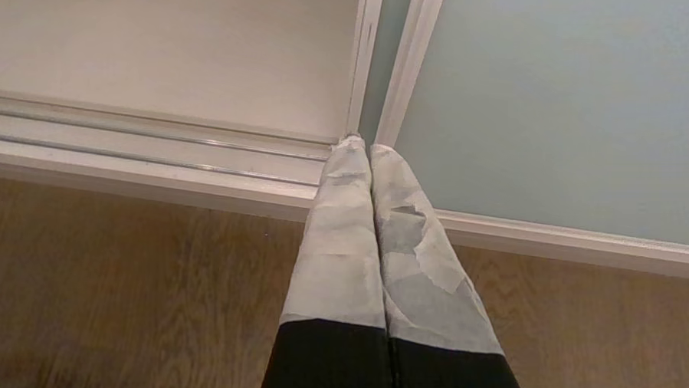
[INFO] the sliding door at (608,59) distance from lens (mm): 391
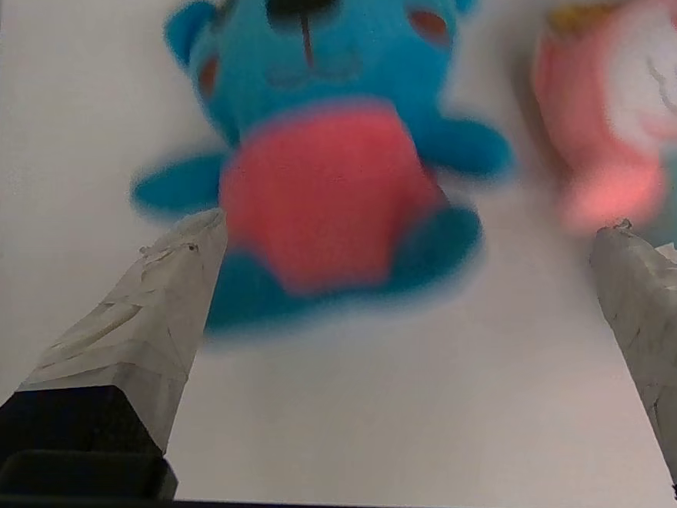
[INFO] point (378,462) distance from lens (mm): 211
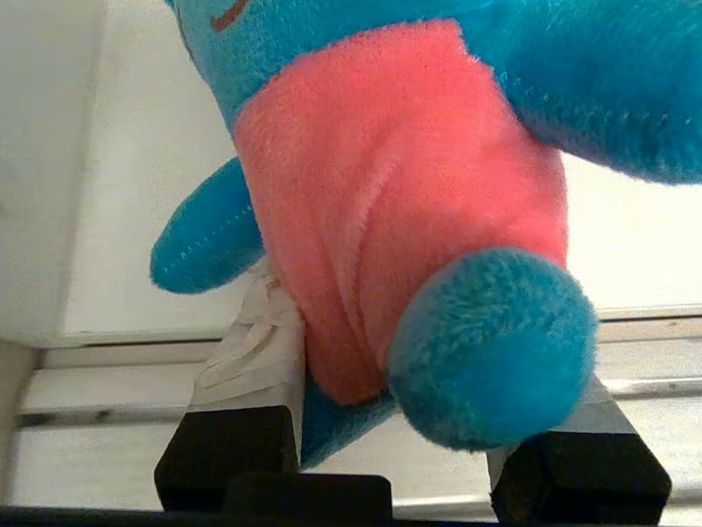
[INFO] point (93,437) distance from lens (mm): 184
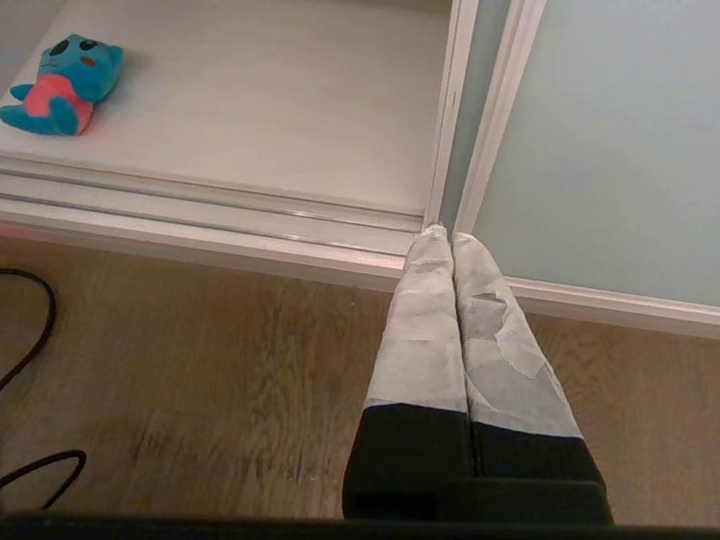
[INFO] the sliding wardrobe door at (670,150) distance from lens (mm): 386
